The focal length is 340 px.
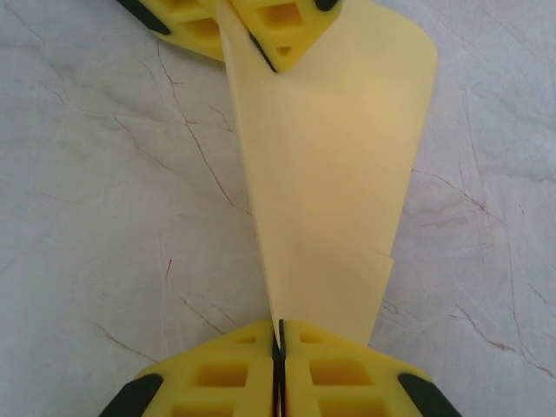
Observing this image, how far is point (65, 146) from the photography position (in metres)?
0.096

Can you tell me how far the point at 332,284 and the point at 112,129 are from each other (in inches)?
3.27

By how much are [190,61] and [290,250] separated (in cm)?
7.3

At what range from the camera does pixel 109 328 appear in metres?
0.088

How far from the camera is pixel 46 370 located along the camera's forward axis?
81 mm

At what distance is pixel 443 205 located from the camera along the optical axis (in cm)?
13.5

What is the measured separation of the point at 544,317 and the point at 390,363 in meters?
0.112

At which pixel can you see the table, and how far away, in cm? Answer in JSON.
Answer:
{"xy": [105, 173], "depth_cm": 9.8}

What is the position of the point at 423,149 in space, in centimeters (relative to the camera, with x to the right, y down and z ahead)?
(6.1, -2.5, 14.0)

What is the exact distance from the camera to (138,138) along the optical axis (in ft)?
0.339

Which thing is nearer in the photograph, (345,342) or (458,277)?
(345,342)

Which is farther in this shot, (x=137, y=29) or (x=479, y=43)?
(x=479, y=43)

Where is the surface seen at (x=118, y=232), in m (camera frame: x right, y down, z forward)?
(-0.043, 0.006, 0.094)

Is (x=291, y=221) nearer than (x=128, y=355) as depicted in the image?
No

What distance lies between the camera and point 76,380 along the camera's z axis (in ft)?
0.271

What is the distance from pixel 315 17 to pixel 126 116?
6.2 centimetres

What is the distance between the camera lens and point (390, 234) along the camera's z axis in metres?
0.123

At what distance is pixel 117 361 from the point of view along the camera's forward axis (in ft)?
0.283
